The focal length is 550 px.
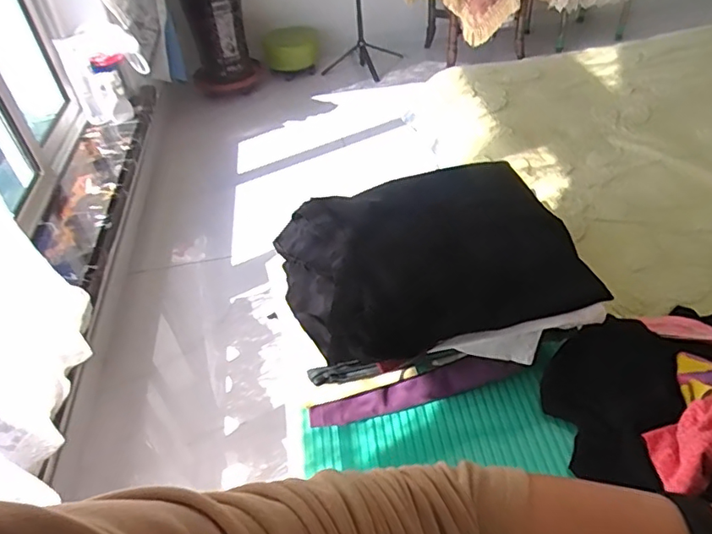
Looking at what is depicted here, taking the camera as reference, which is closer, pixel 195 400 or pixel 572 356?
pixel 572 356

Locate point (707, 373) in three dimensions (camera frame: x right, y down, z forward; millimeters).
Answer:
(410, 125, 637)

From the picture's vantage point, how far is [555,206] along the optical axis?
952 mm

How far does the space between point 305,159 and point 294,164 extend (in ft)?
0.145

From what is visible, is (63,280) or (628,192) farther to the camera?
(63,280)

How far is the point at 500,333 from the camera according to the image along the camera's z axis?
596mm

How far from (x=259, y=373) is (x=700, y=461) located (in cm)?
105.5

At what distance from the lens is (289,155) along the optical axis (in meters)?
2.034

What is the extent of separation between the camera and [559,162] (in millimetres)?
1062

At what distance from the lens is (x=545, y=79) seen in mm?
1264

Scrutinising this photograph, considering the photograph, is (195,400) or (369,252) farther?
(195,400)

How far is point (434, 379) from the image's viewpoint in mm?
655

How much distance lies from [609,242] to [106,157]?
1.274 meters

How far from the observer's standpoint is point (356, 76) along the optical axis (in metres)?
2.415

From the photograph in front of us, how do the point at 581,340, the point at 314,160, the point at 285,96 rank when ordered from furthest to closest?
the point at 285,96
the point at 314,160
the point at 581,340

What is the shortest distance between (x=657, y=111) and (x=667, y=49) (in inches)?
11.26

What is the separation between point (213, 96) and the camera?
1941mm

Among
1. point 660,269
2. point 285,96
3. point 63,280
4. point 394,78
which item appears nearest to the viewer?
point 660,269

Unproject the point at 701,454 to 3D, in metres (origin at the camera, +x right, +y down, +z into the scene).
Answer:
(0.294, 0.160, 0.465)

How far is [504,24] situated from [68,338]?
206.4 cm

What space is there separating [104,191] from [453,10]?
5.166 ft

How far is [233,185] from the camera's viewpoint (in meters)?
1.909

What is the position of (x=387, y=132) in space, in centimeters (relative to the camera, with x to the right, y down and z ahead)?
(12.3, -52.4, 212.1)
